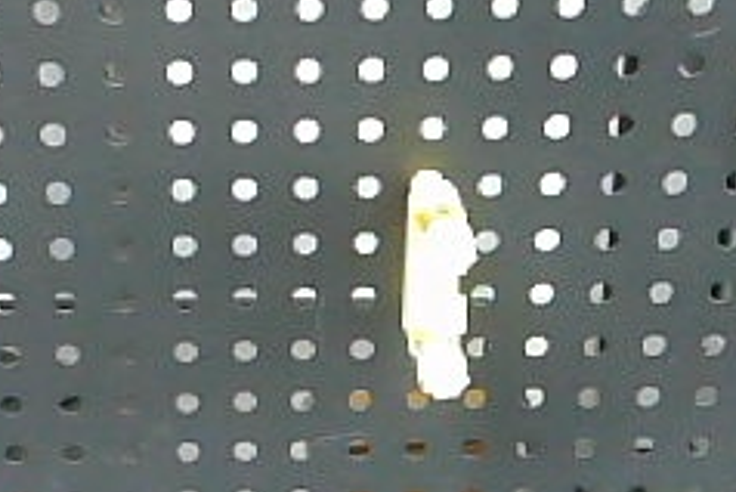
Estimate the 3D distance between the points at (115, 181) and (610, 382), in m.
0.144
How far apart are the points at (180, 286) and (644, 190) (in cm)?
12.2
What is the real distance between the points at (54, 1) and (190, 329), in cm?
9.5
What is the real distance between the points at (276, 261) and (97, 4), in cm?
8.1
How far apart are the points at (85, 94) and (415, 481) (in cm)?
14.3
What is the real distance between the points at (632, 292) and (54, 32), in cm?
16.5
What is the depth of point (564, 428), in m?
0.420
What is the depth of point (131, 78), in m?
0.375
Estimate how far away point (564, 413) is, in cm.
41.8
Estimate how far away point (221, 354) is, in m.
0.411
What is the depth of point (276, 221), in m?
0.393
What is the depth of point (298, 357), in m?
0.411
